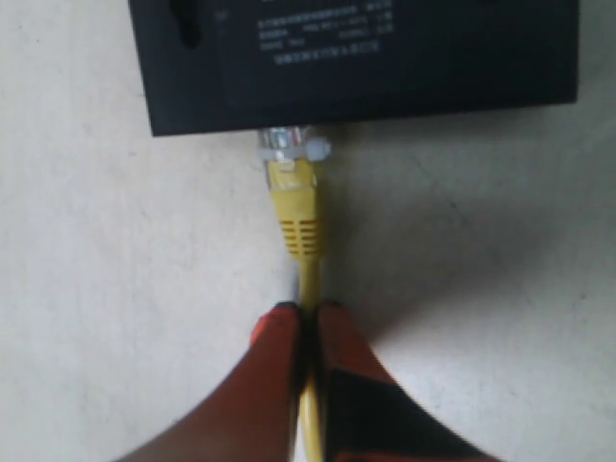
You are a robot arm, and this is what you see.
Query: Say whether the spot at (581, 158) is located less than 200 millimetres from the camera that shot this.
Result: yes
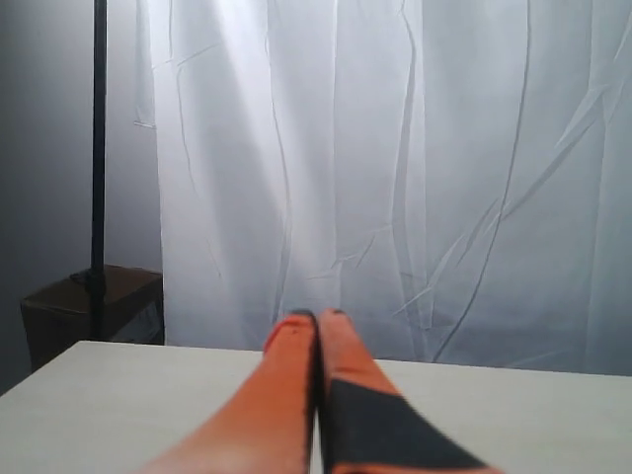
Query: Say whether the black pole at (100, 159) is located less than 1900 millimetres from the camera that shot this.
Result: yes
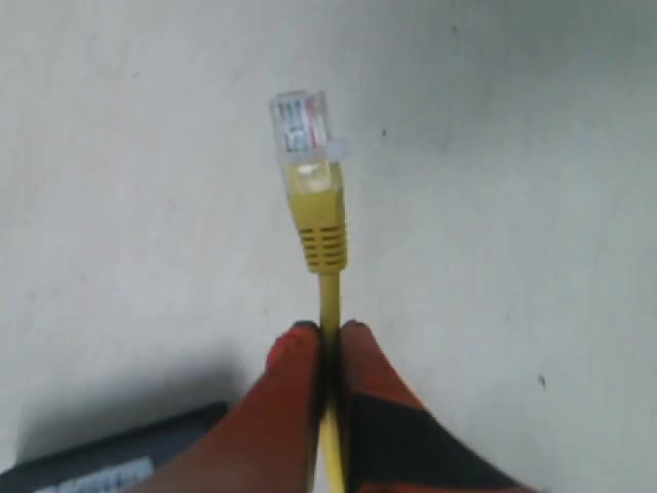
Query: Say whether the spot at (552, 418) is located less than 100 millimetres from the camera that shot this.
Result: no
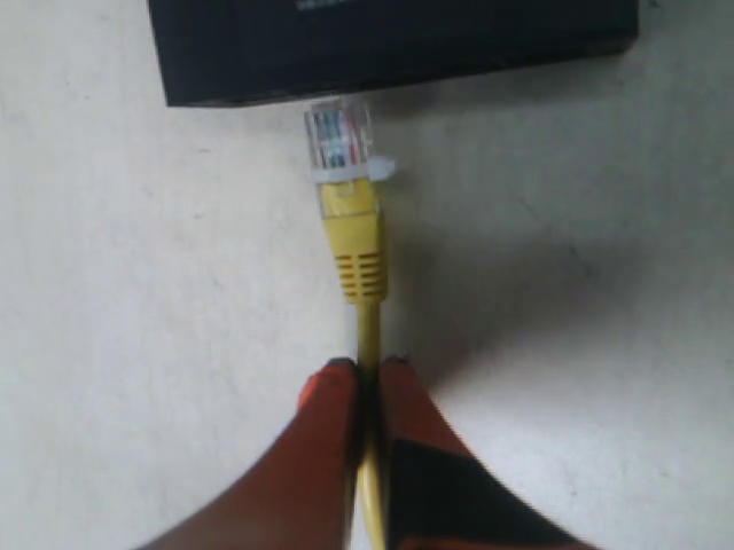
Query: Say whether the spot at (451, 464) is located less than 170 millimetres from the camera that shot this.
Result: yes
